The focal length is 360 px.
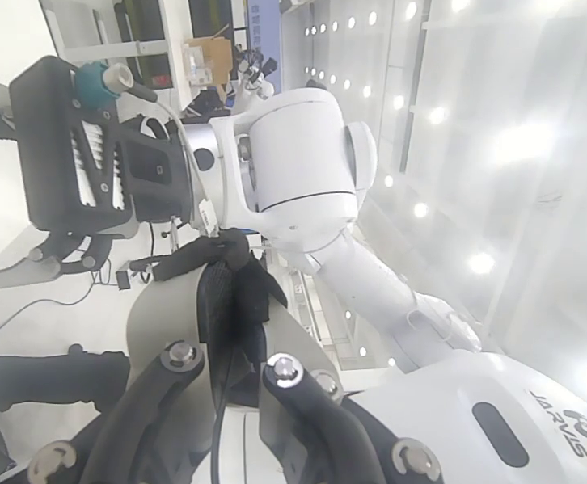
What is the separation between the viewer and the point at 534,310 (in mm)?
4541

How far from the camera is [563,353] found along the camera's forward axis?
167.52 inches

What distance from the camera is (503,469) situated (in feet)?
1.169

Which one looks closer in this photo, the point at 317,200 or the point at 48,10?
the point at 317,200

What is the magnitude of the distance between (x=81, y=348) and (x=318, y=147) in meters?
1.800

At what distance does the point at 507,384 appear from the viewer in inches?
16.83

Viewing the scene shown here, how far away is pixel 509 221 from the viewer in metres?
4.770

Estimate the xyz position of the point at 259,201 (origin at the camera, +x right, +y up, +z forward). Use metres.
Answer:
(-0.028, 0.029, 0.276)

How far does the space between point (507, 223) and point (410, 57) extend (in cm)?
300.6

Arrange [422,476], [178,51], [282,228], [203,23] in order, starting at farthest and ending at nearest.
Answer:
[203,23] > [178,51] > [282,228] > [422,476]

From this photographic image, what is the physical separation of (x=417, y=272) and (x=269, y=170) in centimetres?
596.5

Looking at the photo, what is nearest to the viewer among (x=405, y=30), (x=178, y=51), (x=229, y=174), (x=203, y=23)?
(x=229, y=174)

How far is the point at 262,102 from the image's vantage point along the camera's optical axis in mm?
277

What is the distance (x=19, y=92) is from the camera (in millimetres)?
143

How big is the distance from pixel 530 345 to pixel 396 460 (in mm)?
5384

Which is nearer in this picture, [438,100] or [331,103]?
[331,103]

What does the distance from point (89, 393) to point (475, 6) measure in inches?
233.07

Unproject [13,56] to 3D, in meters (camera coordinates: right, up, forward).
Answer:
(-0.363, 0.237, 0.441)

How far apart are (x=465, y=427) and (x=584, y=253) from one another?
4.536 meters

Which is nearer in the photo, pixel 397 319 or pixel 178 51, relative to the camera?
pixel 397 319

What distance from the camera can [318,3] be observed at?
6.965 meters

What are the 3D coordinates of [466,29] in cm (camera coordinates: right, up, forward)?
(208.5, 260.8, 519.9)

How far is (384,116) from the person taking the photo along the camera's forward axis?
6684 mm
